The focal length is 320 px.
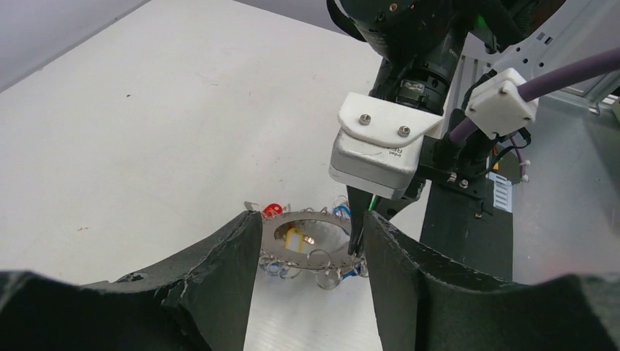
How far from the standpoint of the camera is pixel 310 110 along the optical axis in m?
0.572

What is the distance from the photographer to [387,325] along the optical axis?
10.2 cm

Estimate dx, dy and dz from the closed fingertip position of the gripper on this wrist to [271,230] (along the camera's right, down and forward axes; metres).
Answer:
(-0.044, 0.037, 0.183)

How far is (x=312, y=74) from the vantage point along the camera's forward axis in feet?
2.066

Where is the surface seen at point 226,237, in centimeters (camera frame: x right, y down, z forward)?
(-3.0, 2.0, 10.6)

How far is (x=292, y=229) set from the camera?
1.119 ft

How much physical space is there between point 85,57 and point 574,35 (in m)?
0.782

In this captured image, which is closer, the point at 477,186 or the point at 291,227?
the point at 291,227

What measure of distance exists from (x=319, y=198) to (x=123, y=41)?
0.536m

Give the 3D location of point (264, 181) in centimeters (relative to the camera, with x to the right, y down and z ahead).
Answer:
(-7.5, 0.6, 47.6)

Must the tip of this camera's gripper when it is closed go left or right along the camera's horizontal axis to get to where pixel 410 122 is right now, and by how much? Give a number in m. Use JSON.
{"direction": "right", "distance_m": 0.053}

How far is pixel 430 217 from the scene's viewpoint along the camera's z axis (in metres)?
0.471

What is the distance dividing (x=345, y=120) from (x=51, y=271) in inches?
16.32

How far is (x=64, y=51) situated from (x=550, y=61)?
800mm

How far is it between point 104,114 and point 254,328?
0.427 m

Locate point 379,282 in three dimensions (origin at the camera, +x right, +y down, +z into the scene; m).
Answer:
(0.023, 0.037, 0.112)

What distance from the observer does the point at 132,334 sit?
0.053m

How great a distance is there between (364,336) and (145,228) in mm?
308

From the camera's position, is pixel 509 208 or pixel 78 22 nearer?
pixel 509 208

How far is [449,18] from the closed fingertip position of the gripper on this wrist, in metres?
0.162

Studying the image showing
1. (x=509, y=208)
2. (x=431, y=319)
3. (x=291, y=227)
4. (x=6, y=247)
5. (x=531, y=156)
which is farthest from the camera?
(x=531, y=156)

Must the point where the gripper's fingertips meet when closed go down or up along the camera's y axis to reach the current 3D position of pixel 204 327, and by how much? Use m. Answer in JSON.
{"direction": "down", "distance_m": 0.018}

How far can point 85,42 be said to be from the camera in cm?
62.9

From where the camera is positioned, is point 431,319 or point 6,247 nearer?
point 431,319

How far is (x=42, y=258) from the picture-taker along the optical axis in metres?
0.382

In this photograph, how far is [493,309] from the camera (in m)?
0.046

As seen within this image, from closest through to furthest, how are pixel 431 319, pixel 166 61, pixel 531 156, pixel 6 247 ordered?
pixel 431 319, pixel 6 247, pixel 531 156, pixel 166 61
